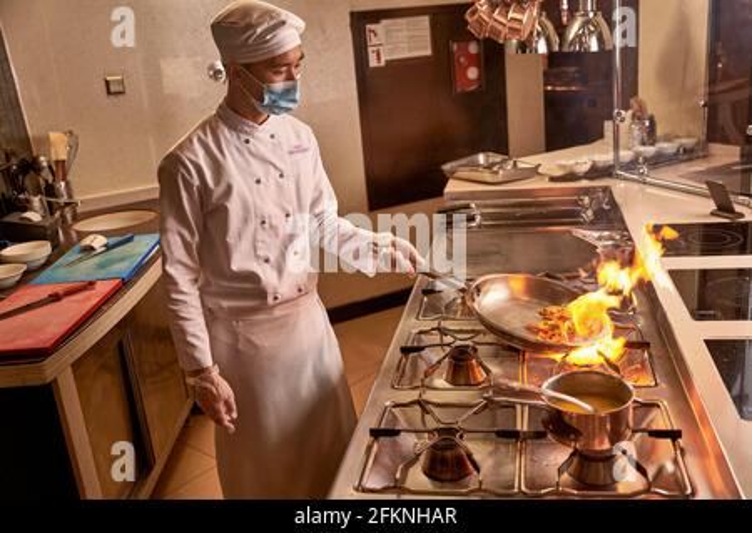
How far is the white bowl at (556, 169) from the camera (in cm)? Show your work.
Opposite edges: (538, 171), (571, 167)
Real size ~ 12.6 cm
Size in pixels = sqrt((571 - 538)**2 + (171 - 167)**2) = 33 px
Focal length ~ 720 px
Depth = focal length * real size / size in pixels = 720 * 12.6 / 33 = 274.9 cm
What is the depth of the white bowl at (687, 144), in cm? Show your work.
Opposite edges: (676, 148), (700, 143)
Real size ~ 9.4 cm
Size in pixels = sqrt((700 - 676)**2 + (148 - 143)**2) = 25 px
Depth = focal length * real size / size in pixels = 720 * 9.4 / 25 = 270.7 cm
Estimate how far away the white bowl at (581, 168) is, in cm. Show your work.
Opposite edges: (570, 167), (591, 167)
Real size ~ 8.0 cm
Size in pixels = 591 - 570 = 21 px
Depth = focal length * real size / size in pixels = 720 * 8.0 / 21 = 274.3 cm
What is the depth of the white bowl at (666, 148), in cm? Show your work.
Opposite edges: (655, 148), (678, 147)
Real size ~ 8.6 cm
Size in pixels = sqrt((678 - 655)**2 + (148 - 147)**2) = 23 px
Depth = focal length * real size / size in pixels = 720 * 8.6 / 23 = 269.2 cm
